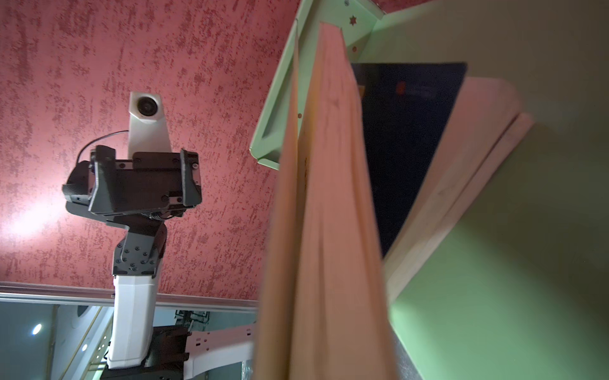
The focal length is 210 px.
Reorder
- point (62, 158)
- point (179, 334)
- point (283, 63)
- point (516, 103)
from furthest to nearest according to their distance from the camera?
point (62, 158) → point (283, 63) → point (516, 103) → point (179, 334)

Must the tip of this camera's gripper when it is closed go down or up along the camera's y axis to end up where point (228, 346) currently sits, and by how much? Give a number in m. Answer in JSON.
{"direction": "down", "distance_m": 0.276}

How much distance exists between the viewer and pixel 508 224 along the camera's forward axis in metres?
0.10

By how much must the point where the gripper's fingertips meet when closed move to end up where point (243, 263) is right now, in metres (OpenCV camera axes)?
(-0.216, 0.217, 0.700)

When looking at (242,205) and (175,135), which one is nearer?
(175,135)

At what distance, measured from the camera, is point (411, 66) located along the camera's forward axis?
0.12m

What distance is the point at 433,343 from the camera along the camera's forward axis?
2.69 inches

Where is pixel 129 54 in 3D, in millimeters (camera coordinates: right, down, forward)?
(-386, -278, 481)

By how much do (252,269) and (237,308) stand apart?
0.16m

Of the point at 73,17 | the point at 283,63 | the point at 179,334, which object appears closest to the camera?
the point at 179,334

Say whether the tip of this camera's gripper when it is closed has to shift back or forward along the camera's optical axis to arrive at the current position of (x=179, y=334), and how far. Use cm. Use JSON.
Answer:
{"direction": "back", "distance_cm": 2.6}

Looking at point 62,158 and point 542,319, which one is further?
point 62,158

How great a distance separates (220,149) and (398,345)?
0.60 metres

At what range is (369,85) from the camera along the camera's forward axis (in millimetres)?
149

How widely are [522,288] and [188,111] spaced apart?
64.6 centimetres

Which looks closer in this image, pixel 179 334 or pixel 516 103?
pixel 179 334

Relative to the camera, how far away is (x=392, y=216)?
0.370ft

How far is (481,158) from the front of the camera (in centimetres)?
10.2

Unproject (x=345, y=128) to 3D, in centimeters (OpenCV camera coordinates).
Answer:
(1.7, -2.0, 7.8)

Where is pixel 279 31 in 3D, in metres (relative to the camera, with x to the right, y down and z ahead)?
(-0.054, -0.374, 0.551)

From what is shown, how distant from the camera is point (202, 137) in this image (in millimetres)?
590

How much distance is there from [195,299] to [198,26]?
2.628 feet

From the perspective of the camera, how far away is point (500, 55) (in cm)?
12.1

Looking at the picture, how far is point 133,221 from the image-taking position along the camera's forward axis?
0.32 metres

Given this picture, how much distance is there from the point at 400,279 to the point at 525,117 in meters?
0.10

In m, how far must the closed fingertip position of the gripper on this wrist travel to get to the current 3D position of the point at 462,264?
0.09

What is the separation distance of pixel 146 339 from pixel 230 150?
1.432 ft
